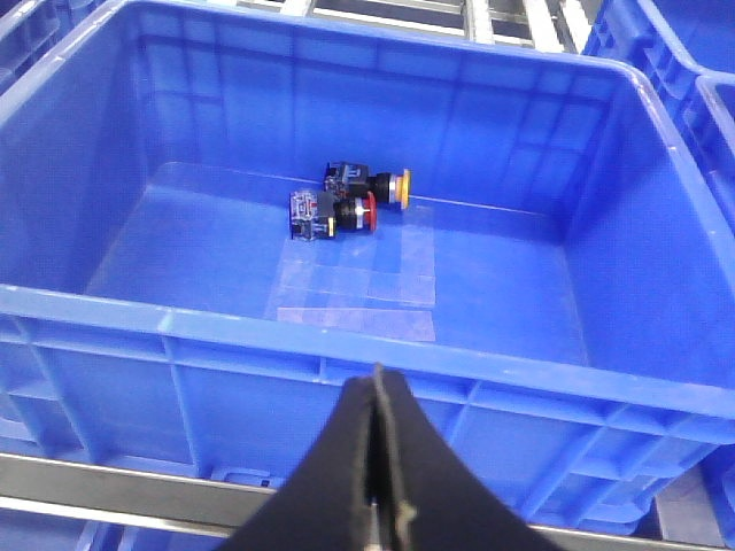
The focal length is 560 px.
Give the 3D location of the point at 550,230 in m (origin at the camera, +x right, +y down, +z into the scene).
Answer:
(0.183, -0.031, 0.555)

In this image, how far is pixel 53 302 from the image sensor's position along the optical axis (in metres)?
0.243

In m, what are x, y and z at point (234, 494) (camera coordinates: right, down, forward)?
(-0.075, 0.135, 0.331)

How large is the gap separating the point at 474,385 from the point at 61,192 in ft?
1.024

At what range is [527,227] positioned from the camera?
555 millimetres

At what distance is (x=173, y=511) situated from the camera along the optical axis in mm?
322

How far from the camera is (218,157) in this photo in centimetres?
55.8

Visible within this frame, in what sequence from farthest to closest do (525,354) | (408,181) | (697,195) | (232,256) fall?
(408,181)
(232,256)
(525,354)
(697,195)

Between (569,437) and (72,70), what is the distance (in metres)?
0.386

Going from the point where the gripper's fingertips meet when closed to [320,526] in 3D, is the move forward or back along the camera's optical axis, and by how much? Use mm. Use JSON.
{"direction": "back", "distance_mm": 51}

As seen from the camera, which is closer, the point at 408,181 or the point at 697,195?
the point at 697,195

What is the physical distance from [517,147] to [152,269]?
337 mm

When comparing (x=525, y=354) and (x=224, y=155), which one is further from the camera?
(x=224, y=155)

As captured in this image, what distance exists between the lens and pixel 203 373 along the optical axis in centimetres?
27.1

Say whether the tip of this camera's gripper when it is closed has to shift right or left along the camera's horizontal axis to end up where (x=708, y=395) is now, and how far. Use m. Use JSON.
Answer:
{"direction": "right", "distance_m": 0.144}

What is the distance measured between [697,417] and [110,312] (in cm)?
26.2

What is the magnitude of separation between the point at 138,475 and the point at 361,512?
12.16 inches

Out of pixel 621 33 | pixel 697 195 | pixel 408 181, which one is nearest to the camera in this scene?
pixel 697 195

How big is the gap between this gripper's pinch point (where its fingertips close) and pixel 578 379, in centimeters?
15.5

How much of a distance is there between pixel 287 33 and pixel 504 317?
29.4 centimetres

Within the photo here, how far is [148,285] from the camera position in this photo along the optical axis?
18.08 inches

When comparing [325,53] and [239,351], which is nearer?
[239,351]

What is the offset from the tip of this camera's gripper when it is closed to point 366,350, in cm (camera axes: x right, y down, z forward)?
(-0.2, 0.6, 12.6)

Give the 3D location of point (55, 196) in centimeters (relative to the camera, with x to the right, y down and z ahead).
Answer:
(-20.9, -4.4, 38.8)

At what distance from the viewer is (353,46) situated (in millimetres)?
465

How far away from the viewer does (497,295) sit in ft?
1.611

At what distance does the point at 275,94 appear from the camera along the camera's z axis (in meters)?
0.502
